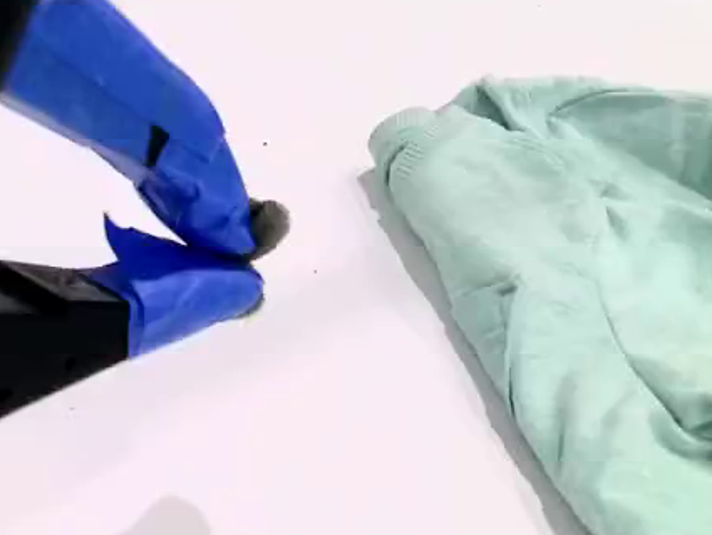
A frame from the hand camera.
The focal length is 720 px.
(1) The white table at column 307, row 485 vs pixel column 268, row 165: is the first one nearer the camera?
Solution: Yes
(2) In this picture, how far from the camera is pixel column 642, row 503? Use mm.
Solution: Roughly 130 mm.
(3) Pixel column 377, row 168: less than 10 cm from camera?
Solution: No
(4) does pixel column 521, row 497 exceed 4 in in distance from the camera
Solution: Yes
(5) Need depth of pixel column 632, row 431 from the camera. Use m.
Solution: Maybe 0.141 m.
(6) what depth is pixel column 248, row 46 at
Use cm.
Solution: 41.6 cm or so.
